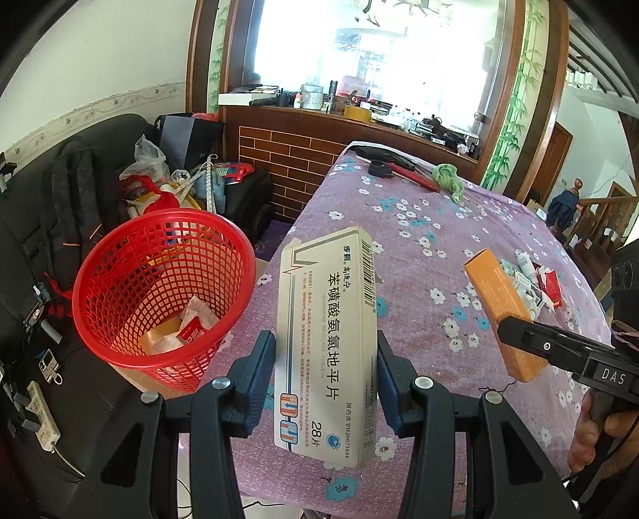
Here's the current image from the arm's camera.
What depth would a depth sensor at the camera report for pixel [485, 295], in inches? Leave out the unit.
5.6
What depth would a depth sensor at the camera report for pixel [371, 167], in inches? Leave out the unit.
22.3
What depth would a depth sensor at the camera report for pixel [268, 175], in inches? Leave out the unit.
42.8
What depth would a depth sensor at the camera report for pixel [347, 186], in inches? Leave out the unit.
18.4
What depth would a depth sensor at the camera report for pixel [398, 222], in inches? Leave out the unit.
16.1
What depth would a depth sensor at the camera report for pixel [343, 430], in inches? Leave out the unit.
3.3
